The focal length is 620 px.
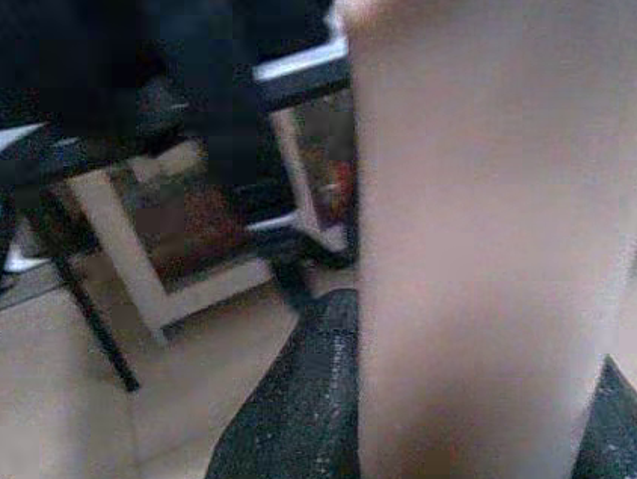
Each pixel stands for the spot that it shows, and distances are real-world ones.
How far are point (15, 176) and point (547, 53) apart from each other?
1.305 feet

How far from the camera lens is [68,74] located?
0.316 metres

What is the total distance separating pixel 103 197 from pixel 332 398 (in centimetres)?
114.2

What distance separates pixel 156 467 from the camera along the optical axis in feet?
3.302

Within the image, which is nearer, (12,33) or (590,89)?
(590,89)

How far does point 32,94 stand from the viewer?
318 mm

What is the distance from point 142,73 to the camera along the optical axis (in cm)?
35.8

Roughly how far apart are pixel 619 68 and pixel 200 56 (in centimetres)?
29.2

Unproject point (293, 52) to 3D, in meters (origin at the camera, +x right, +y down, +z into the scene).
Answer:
(-0.018, -0.135, 0.444)

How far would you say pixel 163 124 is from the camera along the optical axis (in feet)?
1.175

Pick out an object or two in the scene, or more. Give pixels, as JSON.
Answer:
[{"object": "pale broom handle", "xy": [483, 242]}]

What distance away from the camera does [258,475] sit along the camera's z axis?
0.189ft

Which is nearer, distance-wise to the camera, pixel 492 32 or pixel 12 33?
pixel 492 32

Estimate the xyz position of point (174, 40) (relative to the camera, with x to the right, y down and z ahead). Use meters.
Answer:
(-0.071, -0.098, 0.310)

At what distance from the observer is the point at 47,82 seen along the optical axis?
1.035 ft

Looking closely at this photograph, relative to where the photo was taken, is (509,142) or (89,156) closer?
(509,142)

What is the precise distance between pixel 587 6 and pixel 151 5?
0.956ft

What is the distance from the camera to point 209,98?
327 mm
